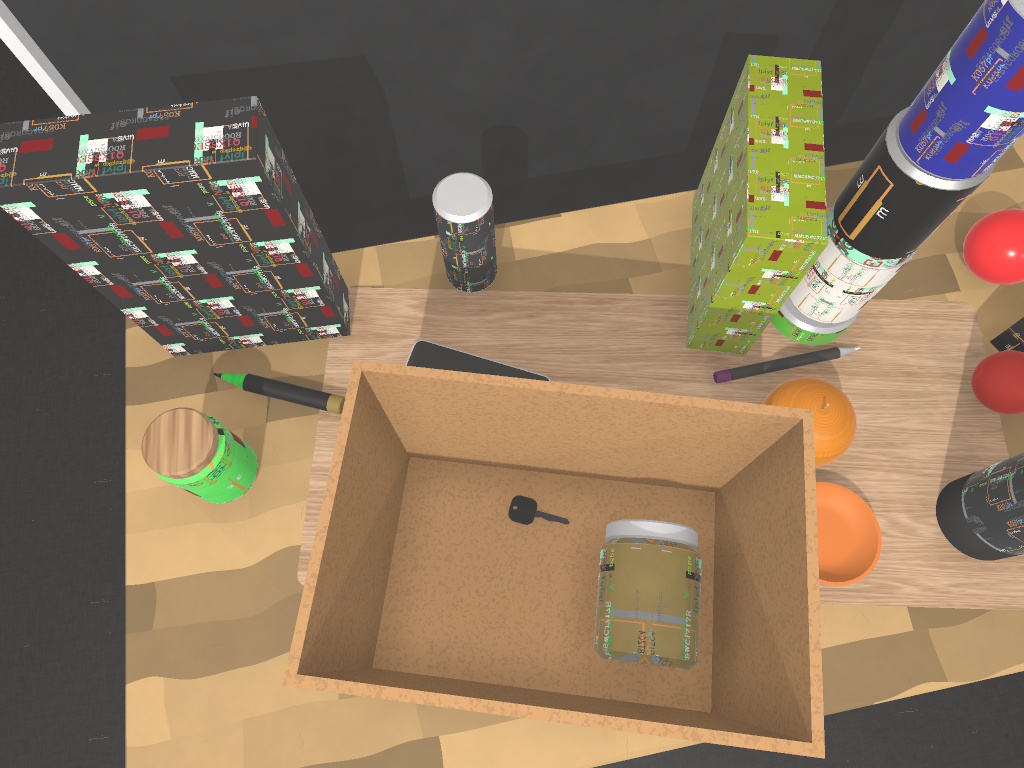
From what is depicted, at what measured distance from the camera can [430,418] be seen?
54.5 cm

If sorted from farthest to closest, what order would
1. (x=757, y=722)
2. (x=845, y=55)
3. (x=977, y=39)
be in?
(x=845, y=55) > (x=757, y=722) > (x=977, y=39)

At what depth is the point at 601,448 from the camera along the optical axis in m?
0.565

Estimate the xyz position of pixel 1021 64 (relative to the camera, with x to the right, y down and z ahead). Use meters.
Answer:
(0.276, -0.173, 0.382)

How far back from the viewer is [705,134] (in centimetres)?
100.1

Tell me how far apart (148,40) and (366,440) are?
0.497 m

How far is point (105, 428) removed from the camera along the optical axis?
159.5 cm

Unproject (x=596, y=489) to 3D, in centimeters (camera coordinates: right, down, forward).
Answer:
(7.8, 9.8, 65.4)

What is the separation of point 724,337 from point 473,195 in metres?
0.272

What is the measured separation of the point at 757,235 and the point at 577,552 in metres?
0.310

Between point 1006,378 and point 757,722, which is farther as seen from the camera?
point 1006,378

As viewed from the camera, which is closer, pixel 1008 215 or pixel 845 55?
pixel 1008 215

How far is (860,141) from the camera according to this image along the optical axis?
1.092m

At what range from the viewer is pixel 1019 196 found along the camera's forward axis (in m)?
0.768

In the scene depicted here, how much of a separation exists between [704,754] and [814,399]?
3.344ft

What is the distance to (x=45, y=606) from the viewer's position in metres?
1.457

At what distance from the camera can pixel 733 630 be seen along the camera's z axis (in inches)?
21.58
